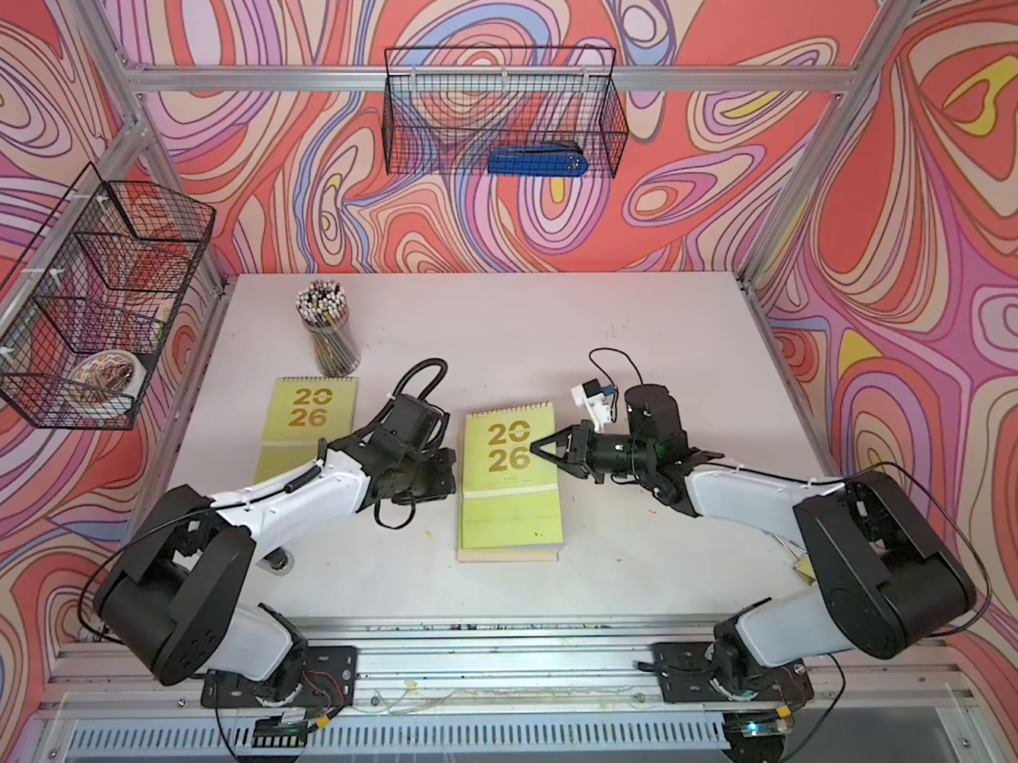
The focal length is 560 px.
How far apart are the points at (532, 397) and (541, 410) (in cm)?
13.1
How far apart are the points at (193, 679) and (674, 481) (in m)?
0.67
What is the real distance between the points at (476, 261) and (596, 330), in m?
0.31
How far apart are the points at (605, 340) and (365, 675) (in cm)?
72.3
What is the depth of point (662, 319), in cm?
115.4
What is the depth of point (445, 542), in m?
0.87
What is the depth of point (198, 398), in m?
1.04
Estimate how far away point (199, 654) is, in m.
0.44
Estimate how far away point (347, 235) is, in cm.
118.3
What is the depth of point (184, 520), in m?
0.45
